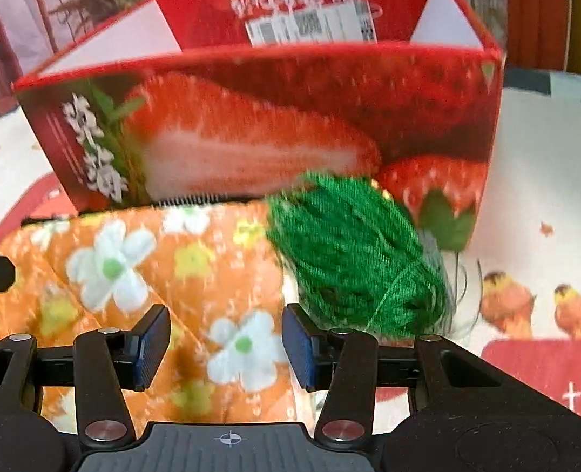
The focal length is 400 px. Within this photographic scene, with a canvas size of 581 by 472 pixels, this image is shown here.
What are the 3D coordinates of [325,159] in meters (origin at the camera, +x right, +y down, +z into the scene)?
(0.020, -0.041, 0.215)

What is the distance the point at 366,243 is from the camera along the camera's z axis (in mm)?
179

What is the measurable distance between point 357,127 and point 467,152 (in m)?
0.060

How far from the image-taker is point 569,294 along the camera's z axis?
0.208 m

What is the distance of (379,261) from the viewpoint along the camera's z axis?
0.577 feet

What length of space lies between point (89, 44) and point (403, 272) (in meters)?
0.317

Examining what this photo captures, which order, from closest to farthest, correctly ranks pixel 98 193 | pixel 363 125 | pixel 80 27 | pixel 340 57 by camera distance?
1. pixel 340 57
2. pixel 363 125
3. pixel 98 193
4. pixel 80 27

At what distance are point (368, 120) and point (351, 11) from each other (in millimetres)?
229

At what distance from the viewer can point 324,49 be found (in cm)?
17.0

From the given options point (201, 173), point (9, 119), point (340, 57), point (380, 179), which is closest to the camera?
point (340, 57)

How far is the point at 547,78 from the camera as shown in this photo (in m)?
0.406

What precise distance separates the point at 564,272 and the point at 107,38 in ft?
1.375

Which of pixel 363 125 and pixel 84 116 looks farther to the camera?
pixel 84 116

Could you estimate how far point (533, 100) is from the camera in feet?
1.193

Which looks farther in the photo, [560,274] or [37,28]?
[37,28]

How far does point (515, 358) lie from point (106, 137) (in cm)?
28.3

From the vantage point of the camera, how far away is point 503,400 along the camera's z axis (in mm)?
64

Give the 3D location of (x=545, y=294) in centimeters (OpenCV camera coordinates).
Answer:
(16.0, 3.7, 21.2)

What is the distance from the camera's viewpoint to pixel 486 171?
0.197m

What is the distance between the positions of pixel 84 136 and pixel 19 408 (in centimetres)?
23.6

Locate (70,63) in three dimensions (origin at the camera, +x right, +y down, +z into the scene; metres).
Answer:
(-0.180, -0.144, 0.277)

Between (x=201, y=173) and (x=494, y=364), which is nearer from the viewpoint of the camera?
(x=494, y=364)

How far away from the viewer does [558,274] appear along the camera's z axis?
22.0 cm
